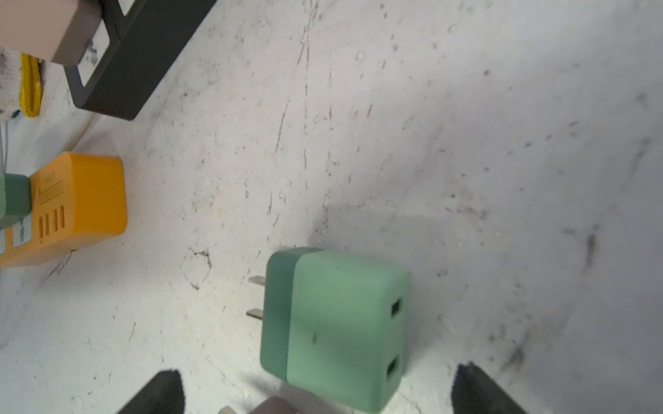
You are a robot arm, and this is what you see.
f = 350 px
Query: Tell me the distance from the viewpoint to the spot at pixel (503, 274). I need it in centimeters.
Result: Around 11.2 cm.
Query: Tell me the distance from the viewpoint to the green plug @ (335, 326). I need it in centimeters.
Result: Around 11.1 cm.
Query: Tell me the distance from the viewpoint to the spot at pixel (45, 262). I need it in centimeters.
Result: Around 28.1 cm.
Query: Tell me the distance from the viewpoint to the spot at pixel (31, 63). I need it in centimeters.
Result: Around 28.1 cm.
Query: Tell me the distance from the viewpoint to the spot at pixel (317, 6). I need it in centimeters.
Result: Around 14.6 cm.
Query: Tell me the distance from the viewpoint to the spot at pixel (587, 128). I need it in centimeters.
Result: Around 10.1 cm.
